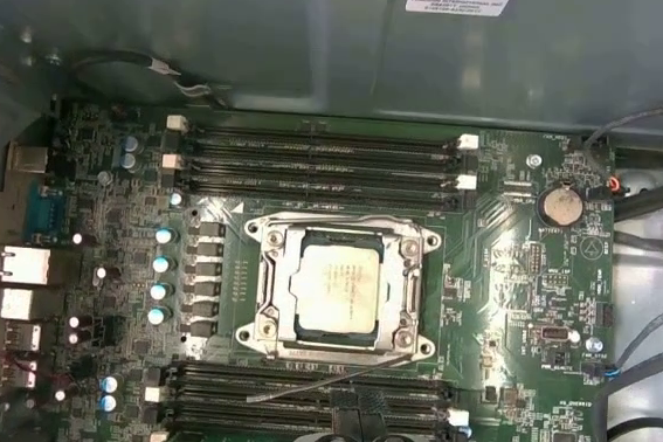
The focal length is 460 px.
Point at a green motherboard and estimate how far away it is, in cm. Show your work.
Location: (516, 317)
Endpoints: (67, 306), (610, 306)
Size in the image = 610 − 67 = 543 px
Real size ≈ 28.6 cm
Depth = focal length × real size / size in the image = 460 × 28.6 / 543 = 24.2 cm
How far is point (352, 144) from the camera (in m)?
0.247
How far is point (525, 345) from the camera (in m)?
0.242
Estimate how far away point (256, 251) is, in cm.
24.6
